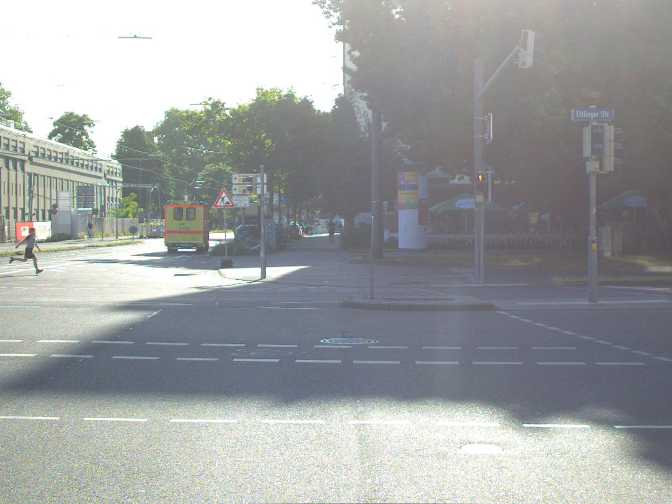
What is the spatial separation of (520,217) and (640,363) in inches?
2410

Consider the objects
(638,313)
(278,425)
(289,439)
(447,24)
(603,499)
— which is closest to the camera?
(603,499)

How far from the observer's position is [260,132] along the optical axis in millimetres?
77019

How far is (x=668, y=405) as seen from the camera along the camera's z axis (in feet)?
42.9

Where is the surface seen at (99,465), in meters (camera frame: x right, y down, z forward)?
(-1.55, 1.39, 9.46)

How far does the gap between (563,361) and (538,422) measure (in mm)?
4958

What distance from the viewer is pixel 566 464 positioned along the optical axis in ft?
32.0

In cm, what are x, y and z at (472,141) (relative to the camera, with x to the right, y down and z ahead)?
(431, -345, 4529)

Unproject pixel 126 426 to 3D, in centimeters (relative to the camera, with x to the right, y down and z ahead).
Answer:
(-163, 135, 1123)

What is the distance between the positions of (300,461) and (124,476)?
1.25m

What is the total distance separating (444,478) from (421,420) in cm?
261

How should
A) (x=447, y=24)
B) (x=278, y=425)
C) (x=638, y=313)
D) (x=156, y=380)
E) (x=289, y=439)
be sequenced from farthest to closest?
(x=447, y=24)
(x=638, y=313)
(x=156, y=380)
(x=278, y=425)
(x=289, y=439)

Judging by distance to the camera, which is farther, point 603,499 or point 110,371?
point 110,371

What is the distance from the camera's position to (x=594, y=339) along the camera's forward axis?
19344mm

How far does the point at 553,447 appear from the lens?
1047cm

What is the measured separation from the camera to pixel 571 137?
44173 mm

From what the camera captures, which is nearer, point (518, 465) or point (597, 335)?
point (518, 465)

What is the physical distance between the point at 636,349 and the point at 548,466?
891cm

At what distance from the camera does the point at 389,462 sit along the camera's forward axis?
9609 millimetres

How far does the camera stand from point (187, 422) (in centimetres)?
1139

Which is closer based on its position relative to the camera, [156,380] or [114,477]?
[114,477]

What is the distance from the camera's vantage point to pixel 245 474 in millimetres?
9096

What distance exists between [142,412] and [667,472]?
15.1 ft
